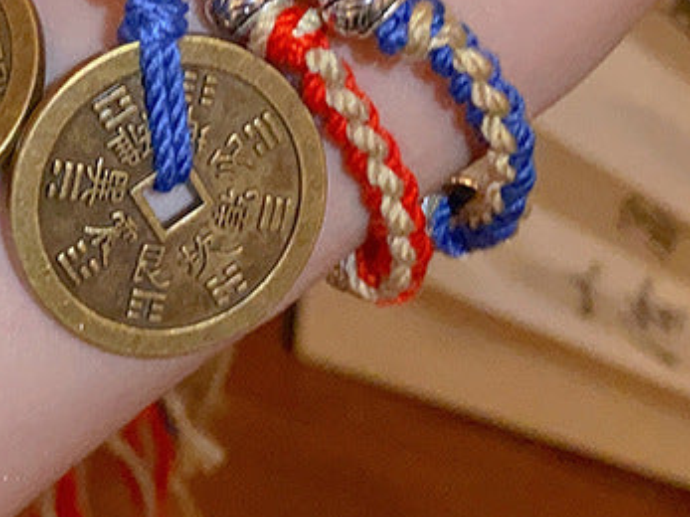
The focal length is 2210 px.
the metal charm at [185, 231] breadth (inches) = 1.1
